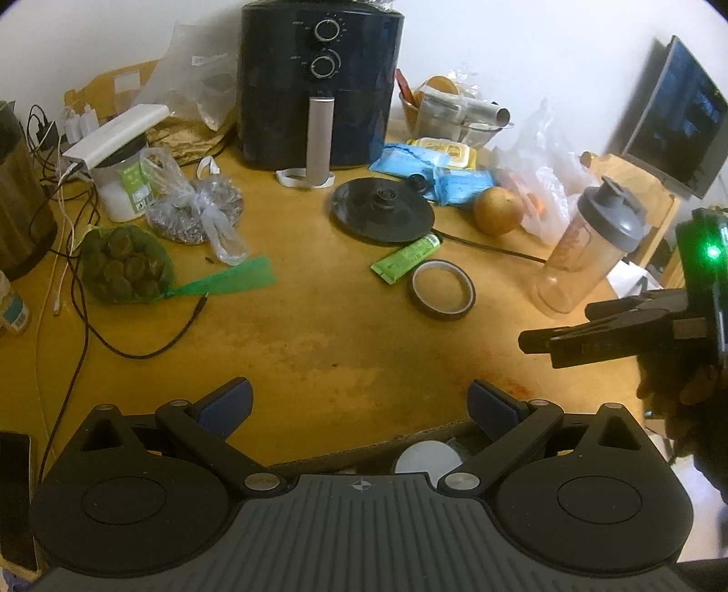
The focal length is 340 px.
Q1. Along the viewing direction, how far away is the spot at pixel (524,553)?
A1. 40mm

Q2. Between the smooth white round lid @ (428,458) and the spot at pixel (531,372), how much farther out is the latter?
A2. 135mm

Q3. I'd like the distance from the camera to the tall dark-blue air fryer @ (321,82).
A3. 363mm

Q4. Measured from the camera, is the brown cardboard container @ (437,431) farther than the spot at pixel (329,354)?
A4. no

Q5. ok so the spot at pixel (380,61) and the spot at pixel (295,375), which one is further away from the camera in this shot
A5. the spot at pixel (380,61)

